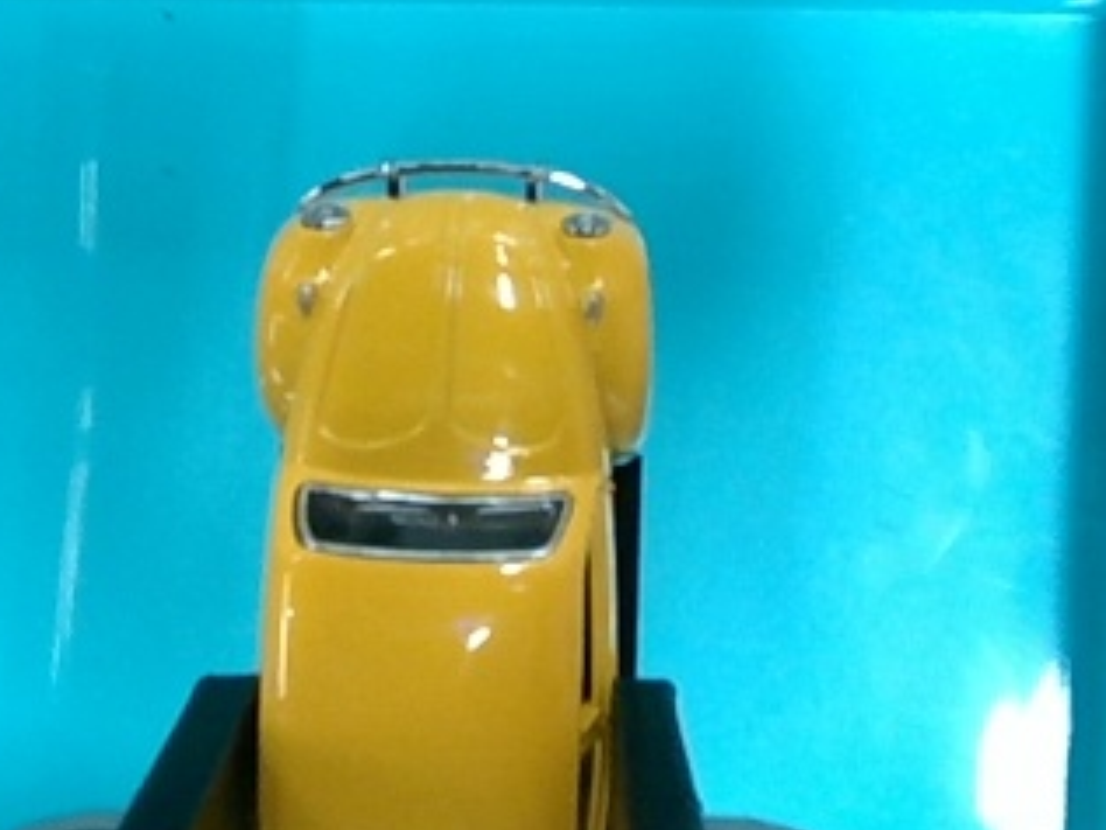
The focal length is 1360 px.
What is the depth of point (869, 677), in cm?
30.1
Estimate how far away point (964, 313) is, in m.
0.296
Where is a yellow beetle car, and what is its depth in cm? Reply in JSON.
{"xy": [456, 341], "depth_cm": 15.3}
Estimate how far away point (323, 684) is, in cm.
14.4
